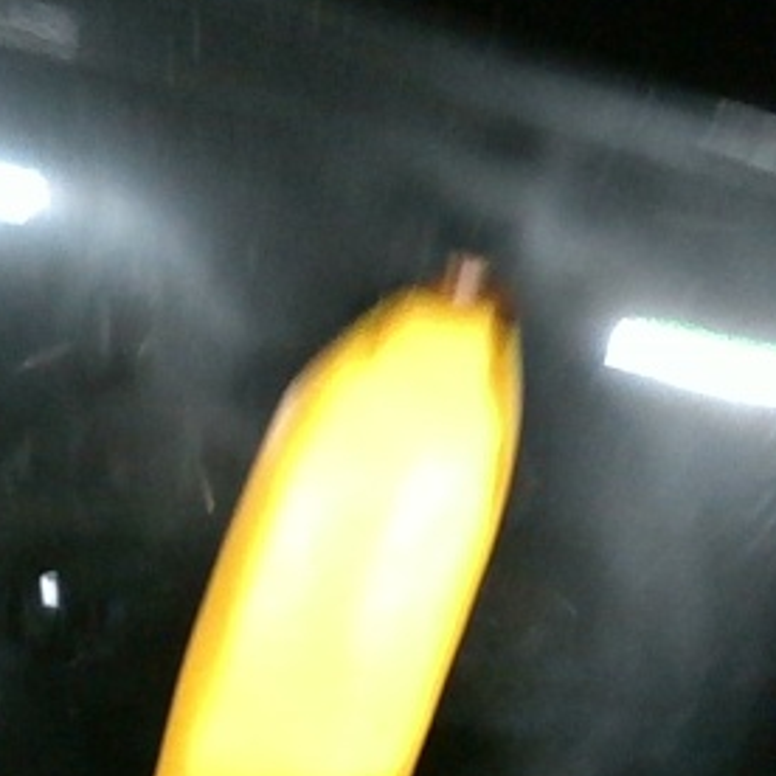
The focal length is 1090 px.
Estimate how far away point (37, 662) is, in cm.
17.8
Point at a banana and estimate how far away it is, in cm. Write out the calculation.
Pixel: (355, 552)
Edge pixels: (183, 671), (429, 717)
Size in pixels = √((429 - 183)² + (717 - 671)²) = 250 px
Real size ≈ 3.2 cm
Distance from the camera = focal length · real size / size in pixels = 1090 · 3.2 / 250 = 14.0 cm
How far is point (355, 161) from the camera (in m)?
0.17
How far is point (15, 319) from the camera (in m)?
0.17
